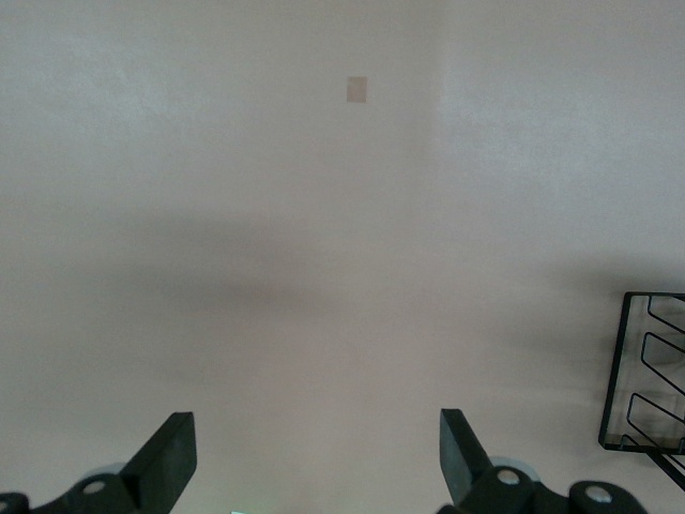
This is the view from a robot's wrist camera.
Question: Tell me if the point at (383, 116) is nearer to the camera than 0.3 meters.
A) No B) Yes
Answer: A

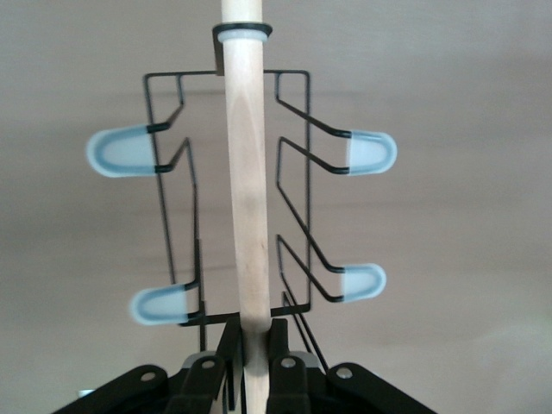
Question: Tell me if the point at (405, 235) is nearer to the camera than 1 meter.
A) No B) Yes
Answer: B

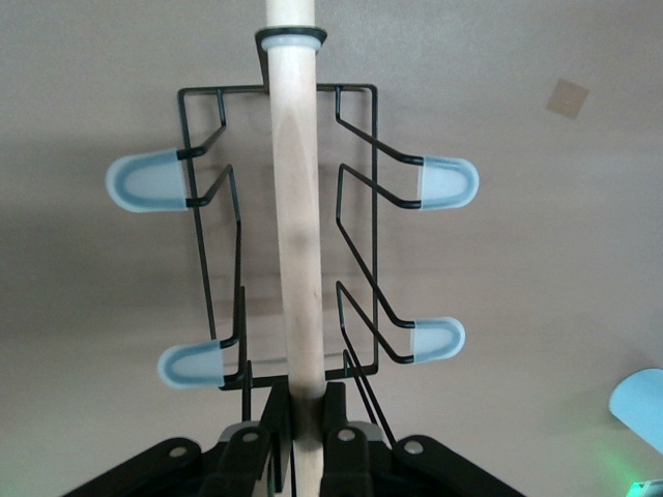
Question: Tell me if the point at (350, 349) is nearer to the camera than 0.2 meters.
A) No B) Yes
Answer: A

